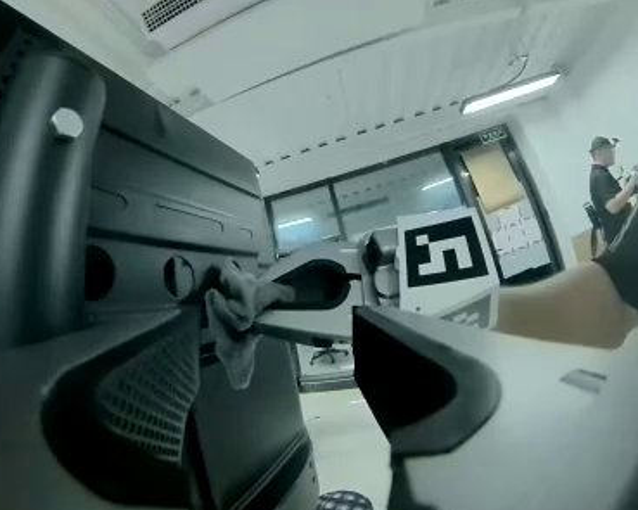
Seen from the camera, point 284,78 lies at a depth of 1.47 m.
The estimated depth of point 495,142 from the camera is 3.10 m.
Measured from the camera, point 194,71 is 1.13 m away.
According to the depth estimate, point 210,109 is 1.70 m from the camera.
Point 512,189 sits 3.06 m from the camera.
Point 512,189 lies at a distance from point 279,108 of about 3.13 m.
